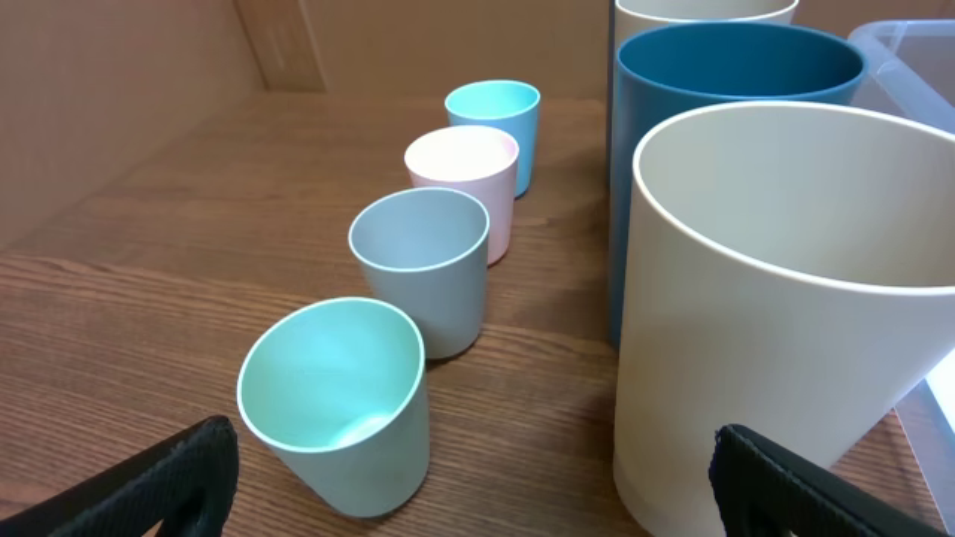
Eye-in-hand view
If a vertical line swept across the image from right to left, which would it hit last: the tall cream cup located at [776, 300] or the mint cup located at [336, 403]? The mint cup
If the mint cup located at [336, 403] were spun around to face directly toward the tall cream cup located at [776, 300], which side of the picture would it be facing, right or left? Right
A list sorted from nearest to farthest from the camera puts the mint cup located at [336, 403] before the tall cream cup located at [776, 300]. Is that order wrong or correct? Wrong
